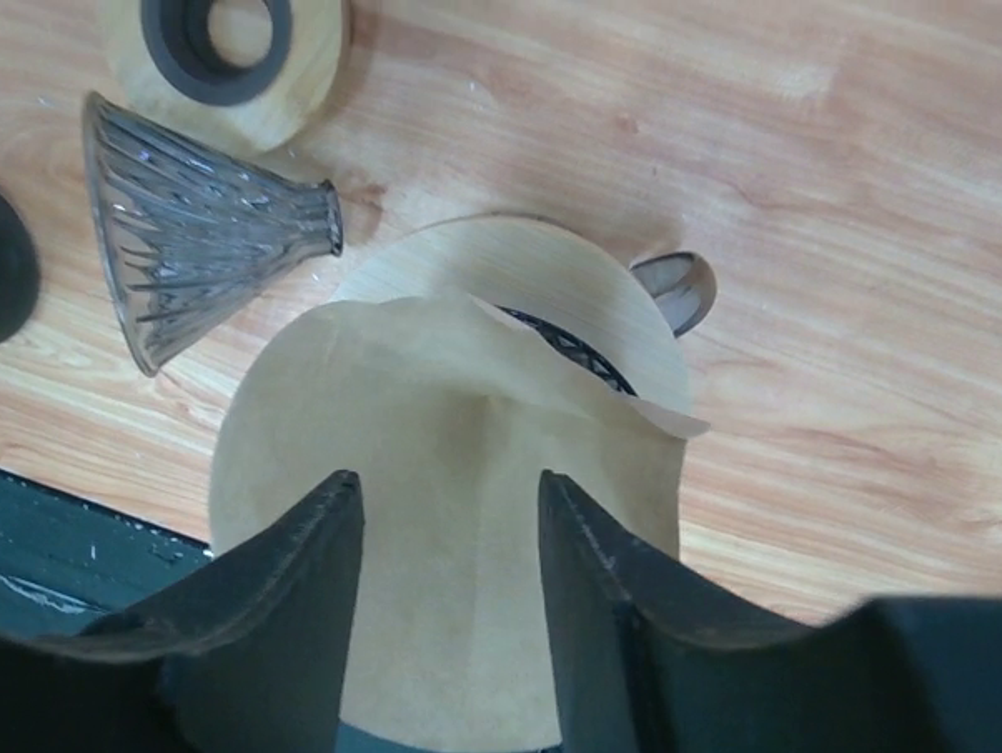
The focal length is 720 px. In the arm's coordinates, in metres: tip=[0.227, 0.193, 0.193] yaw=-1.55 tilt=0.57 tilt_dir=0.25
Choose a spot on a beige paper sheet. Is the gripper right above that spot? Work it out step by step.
Beige paper sheet: at (415, 395)
Where the gripper would land: (445, 430)
Error right in the image ≈ -0.006 m
Error up in the image ≈ 0.010 m
Image right, in the arm's axes = (cos(yaw), sin(yaw)) = (cos(-1.55), sin(-1.55)) = (0.021, -1.000)
Image up, in the arm's axes = (-sin(yaw), cos(yaw)) = (1.000, 0.021)
Move = error right × image right + error up × image up = -0.006 × (0.021, -1.000) + 0.010 × (1.000, 0.021) = (0.010, 0.006) m
Goal = tip + move = (0.227, 0.193) + (0.010, 0.006) = (0.237, 0.199) m
Distance to move = √(0.010² + 0.006²) = 0.012 m
Lined up (within 0.02 m)? 0.012 < 0.02, so yes
